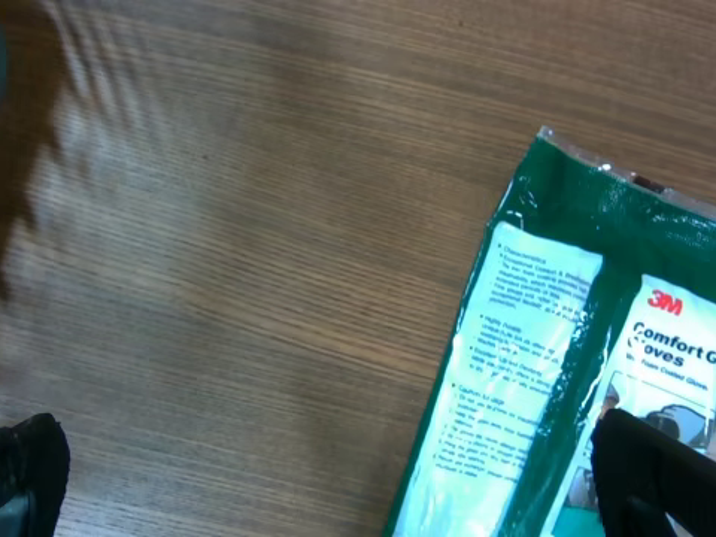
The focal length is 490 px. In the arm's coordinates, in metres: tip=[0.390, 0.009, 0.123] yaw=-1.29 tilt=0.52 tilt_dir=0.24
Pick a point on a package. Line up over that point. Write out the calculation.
Package: at (616, 293)
Where the gripper would land: (331, 359)
Gap right in the picture ≈ 0.131 m
Gap up in the picture ≈ 0.032 m
Picture right, in the arm's axes = (cos(yaw), sin(yaw)) = (cos(-1.29), sin(-1.29)) = (0.277, -0.961)
Picture up, in the arm's axes = (-sin(yaw), cos(yaw)) = (0.961, 0.277)
Move = gap right × picture right + gap up × picture up = 0.131 × (0.277, -0.961) + 0.032 × (0.961, 0.277) = (0.067, -0.117) m
Goal = tip + move = (0.390, 0.009) + (0.067, -0.117) = (0.457, -0.108) m
Length of the move = √(0.067² + (-0.117)²) = 0.135 m
Lined up before moving (within 0.02 m)? 0.135 ≥ 0.02, so no
